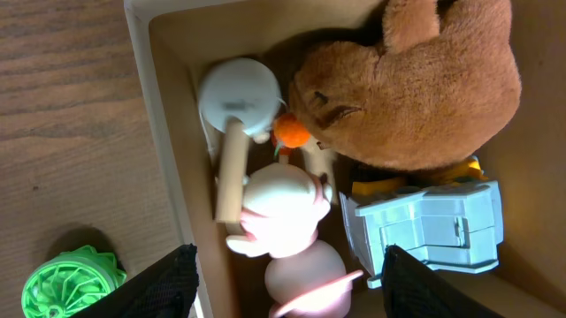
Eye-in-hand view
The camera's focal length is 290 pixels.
Q1. Does the hand's line of travel pass the pink toy at (x=287, y=197) at a distance of 44mm or less?
A. Yes
B. No
A1. A

Q2. Along the gripper's pointing direction, would the pink toy at (x=287, y=197) lie beyond a 30mm advance?
A. No
B. Yes
A2. B

Q3. Are you pointing at the container at (x=191, y=34) closely enough that the miss is under 40mm?
A. No
B. Yes
A3. A

Q4. In which direction and by how much should the end effector translate sideways to align with the brown plush?
A. left 58mm
B. right 58mm
A4. B

Q5. How far sideways must you move the gripper to be aligned with the wooden handle at (x=236, y=140)?
A. left 29mm
B. right 29mm
A5. A

Q6. How far is the round green ridged toy at (x=80, y=276) from the end effector fingertips?
A. 152mm
B. 316mm
A6. A

Q7. Based on the hand-eye camera, up or down to aim at the brown plush?
A. down
B. up
A7. B

